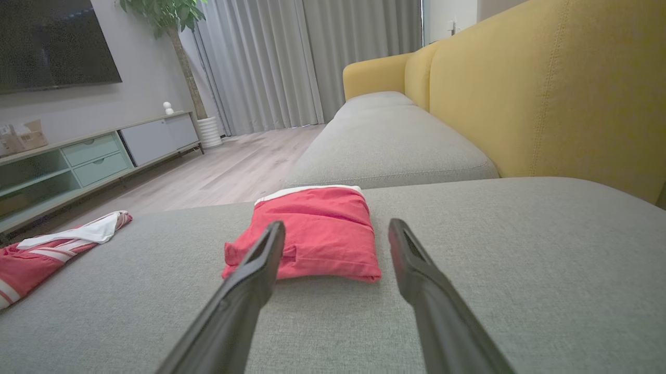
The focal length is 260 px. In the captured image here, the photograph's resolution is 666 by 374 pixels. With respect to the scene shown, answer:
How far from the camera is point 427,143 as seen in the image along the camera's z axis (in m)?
0.730

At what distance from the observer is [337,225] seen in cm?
26.7

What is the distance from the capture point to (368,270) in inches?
8.95

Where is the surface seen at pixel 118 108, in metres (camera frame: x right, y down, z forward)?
(-2.036, -0.938, 2.358)

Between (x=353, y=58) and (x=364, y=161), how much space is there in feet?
10.325

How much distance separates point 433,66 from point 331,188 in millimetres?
1353

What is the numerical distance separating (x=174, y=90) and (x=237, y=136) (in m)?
0.967

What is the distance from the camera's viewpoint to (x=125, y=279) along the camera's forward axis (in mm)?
317

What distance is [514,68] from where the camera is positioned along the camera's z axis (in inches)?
21.64

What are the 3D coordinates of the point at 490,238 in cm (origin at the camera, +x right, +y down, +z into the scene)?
(17.5, 3.5, 28.4)

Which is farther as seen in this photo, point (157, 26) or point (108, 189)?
point (157, 26)

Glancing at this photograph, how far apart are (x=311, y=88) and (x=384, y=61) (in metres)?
1.225

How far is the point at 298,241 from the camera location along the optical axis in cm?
24.9

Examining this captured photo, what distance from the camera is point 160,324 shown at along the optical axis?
9.63 inches

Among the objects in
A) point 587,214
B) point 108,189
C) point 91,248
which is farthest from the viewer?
point 108,189

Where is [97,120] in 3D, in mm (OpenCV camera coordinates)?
(-2067, -767, 2164)

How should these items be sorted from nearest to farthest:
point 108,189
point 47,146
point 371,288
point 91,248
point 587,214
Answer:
point 371,288, point 587,214, point 91,248, point 47,146, point 108,189

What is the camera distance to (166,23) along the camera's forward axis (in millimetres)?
2731

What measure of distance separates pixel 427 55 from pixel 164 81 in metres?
2.908

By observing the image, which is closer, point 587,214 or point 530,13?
point 587,214

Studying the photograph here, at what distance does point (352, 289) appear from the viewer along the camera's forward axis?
0.245 metres

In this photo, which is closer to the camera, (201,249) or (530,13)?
(201,249)

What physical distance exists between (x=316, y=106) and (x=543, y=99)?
10.906 ft
